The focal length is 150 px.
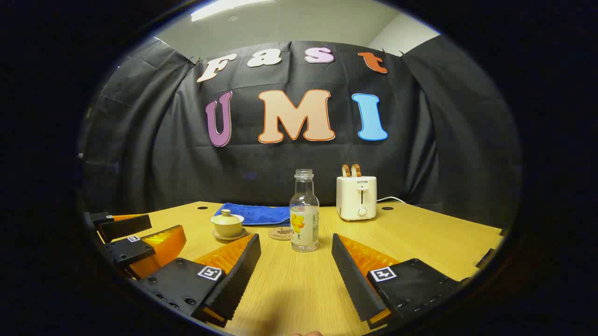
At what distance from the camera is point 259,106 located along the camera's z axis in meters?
0.68

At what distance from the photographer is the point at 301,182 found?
298 millimetres

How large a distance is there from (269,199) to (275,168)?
0.609ft

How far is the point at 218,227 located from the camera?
0.30m

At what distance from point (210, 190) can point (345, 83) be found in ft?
3.39

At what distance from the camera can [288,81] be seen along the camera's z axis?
0.68m

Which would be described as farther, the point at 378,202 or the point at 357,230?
the point at 378,202

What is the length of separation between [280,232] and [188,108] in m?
1.04

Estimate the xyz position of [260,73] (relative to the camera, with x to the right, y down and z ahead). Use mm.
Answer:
(-234, -662, 677)

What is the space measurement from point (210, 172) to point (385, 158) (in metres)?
0.94

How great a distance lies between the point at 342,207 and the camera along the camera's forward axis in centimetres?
49.4

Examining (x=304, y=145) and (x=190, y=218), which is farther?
(x=304, y=145)

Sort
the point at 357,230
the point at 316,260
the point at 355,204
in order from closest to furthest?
the point at 316,260
the point at 357,230
the point at 355,204

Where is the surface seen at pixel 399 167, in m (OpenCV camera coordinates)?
(0.527, -0.026, 0.656)

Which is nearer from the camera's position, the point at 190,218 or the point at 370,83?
the point at 190,218

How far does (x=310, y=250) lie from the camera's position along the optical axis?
0.926 ft

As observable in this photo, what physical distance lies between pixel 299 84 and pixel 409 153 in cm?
74.6

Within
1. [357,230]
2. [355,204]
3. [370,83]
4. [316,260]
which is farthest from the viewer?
[370,83]

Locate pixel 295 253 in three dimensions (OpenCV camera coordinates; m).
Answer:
(-0.011, 0.202, 0.275)

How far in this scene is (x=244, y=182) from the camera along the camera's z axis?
72.6 cm

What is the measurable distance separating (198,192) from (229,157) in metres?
0.33

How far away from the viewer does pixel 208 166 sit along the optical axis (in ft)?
2.36

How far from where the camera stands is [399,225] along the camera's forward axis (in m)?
0.37
